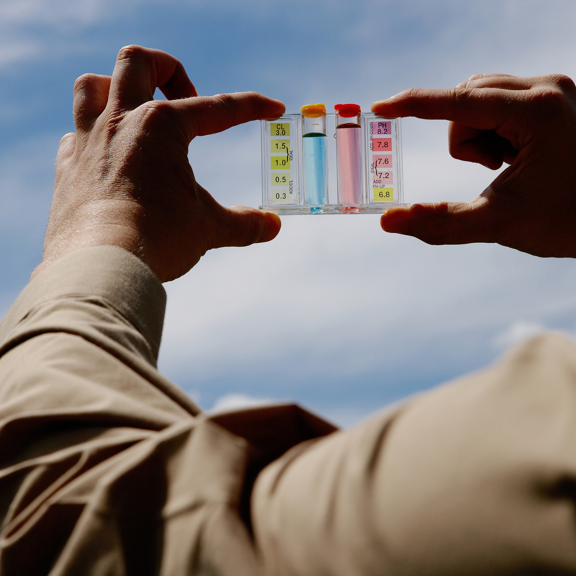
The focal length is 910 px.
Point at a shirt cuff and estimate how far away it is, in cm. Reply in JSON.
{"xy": [98, 282], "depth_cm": 62.6}
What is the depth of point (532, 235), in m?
0.915
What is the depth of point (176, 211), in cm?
83.1
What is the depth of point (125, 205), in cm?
79.0
